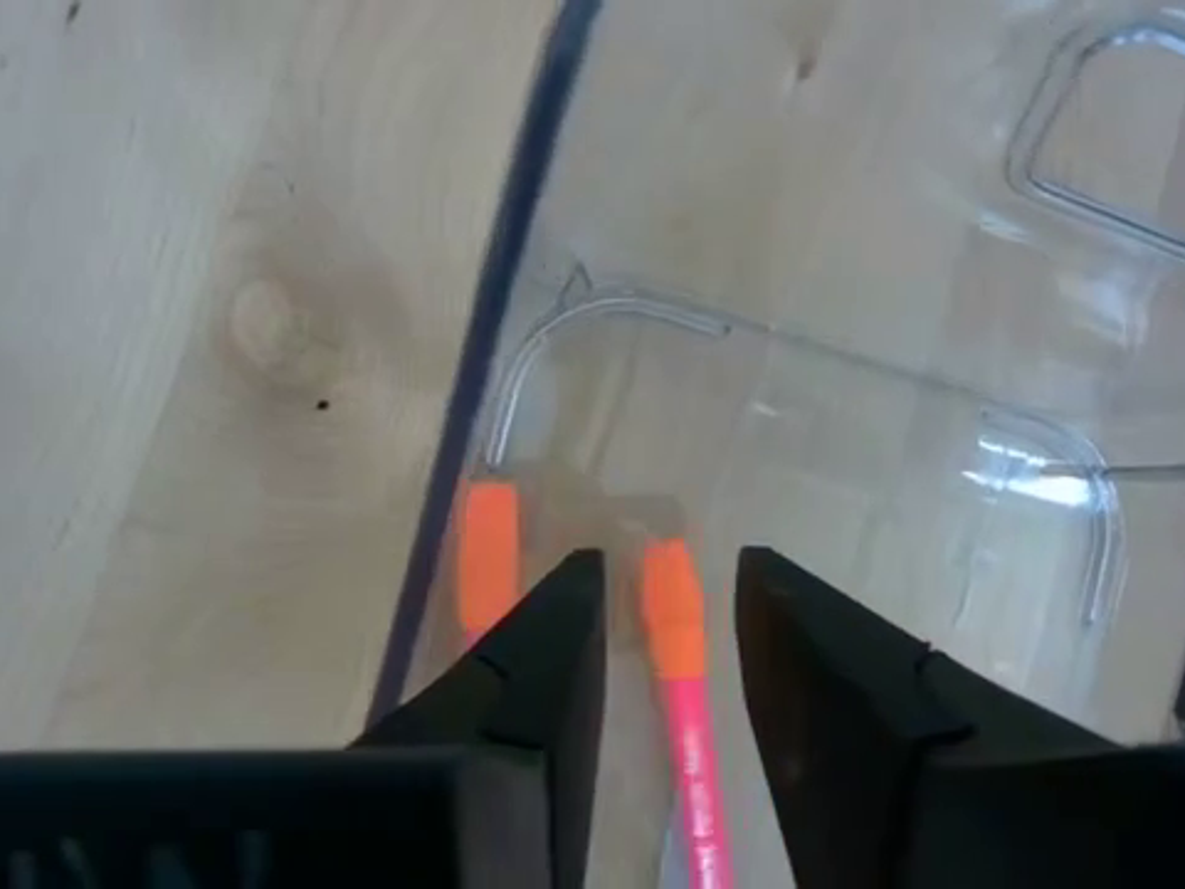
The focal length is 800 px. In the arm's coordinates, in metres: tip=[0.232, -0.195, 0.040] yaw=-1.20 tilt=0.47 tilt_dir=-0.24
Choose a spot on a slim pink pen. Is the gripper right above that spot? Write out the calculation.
Slim pink pen: at (677, 705)
Going straight down, the gripper lands at: (573, 556)
Offset right in the picture ≈ 0.019 m
Offset up in the picture ≈ -0.029 m
Picture right, in the arm's axes = (cos(yaw), sin(yaw)) = (cos(-1.20), sin(-1.20)) = (0.362, -0.932)
Picture up, in the arm's axes = (-sin(yaw), cos(yaw)) = (0.932, 0.362)
Move = offset right × picture right + offset up × picture up = 0.019 × (0.362, -0.932) + (-0.029) × (0.932, 0.362) = (-0.020, -0.028) m
Target = tip + move = (0.232, -0.195) + (-0.020, -0.028) = (0.212, -0.223) m
Length of the move = √((-0.020)² + (-0.028)²) = 0.034 m
Lined up (within 0.02 m)? 0.034 ≥ 0.02, so no
